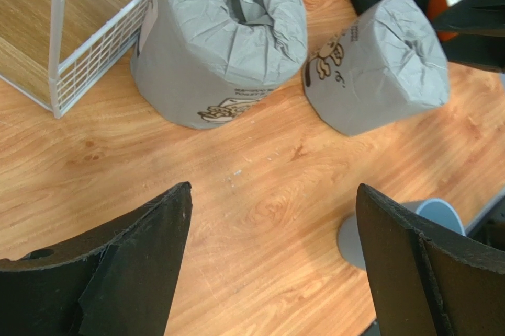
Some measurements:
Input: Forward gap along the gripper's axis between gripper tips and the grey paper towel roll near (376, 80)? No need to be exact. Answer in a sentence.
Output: Depth-wise, along the approach, the grey paper towel roll near (376, 80) lies in front of the fingers by 0.16 meters.
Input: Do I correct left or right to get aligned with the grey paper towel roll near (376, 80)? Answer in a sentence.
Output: Horizontally, the grey paper towel roll near (376, 80) is offset from the gripper to the right.
